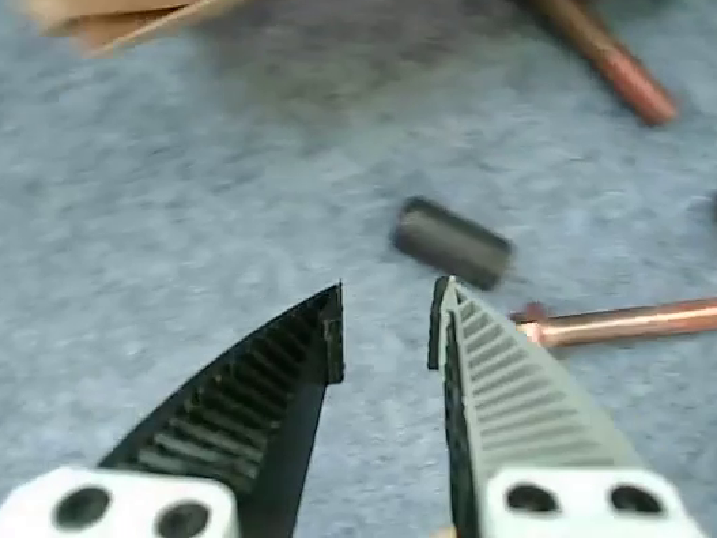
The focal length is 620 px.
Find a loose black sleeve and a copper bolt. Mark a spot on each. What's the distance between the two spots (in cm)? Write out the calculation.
Loose black sleeve: pixel (453, 244), depth ≈ 17.4 cm
Copper bolt: pixel (638, 323), depth ≈ 18.8 cm
Difference in the image plane ≈ 6.3 cm
Depth difference = 18.8 - 17.4 = 1.4 cm
Straight-line distance = √(difference in the image plane² + depth difference²) = √(6.3² + 1.4²) = 6.5 cm
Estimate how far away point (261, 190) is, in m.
0.18
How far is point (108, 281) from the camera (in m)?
0.20
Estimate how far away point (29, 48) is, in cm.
17.1
